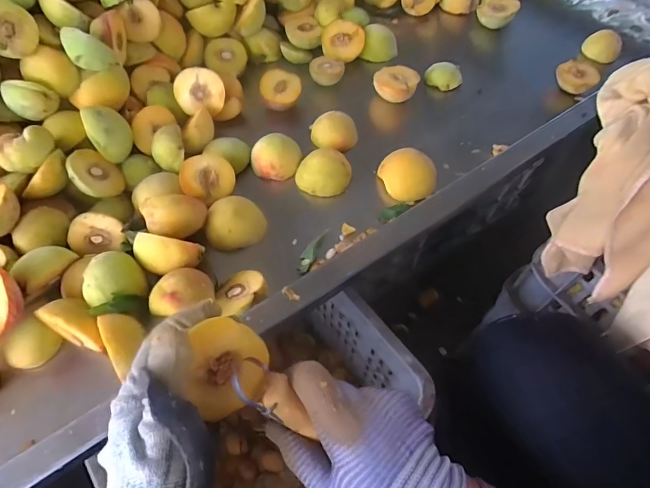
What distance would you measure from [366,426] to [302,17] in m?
0.60

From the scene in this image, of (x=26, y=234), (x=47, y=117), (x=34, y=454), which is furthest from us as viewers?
(x=47, y=117)

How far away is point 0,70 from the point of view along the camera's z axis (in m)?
0.48

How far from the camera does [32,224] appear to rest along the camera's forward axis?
0.43m

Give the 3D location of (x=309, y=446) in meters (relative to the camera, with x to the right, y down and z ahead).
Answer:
(-0.010, 0.131, 0.273)

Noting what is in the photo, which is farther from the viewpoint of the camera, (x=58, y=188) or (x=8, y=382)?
(x=58, y=188)

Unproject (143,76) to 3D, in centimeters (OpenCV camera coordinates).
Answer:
(-24.0, -22.1, 55.6)

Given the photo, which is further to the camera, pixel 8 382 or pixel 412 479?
pixel 8 382

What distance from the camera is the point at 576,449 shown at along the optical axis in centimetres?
31.8

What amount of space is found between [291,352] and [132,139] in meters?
0.47

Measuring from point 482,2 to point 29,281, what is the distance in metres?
0.78

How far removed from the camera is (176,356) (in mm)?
250

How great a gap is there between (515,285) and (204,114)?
45.6cm

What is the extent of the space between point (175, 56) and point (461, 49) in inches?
18.82

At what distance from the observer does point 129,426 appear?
0.24 meters

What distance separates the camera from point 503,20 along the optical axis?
2.234 feet

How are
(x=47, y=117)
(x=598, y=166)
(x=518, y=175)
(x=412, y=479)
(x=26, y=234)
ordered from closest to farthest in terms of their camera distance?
(x=412, y=479) < (x=598, y=166) < (x=26, y=234) < (x=47, y=117) < (x=518, y=175)

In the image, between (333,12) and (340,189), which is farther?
(333,12)

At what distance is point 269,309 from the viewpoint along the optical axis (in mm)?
375

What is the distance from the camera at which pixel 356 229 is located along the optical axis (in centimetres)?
47.9

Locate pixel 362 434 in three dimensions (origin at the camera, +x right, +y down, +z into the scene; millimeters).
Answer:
(22, 114, 252)

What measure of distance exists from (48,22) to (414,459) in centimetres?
58.3

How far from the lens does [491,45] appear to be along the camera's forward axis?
2.324 feet
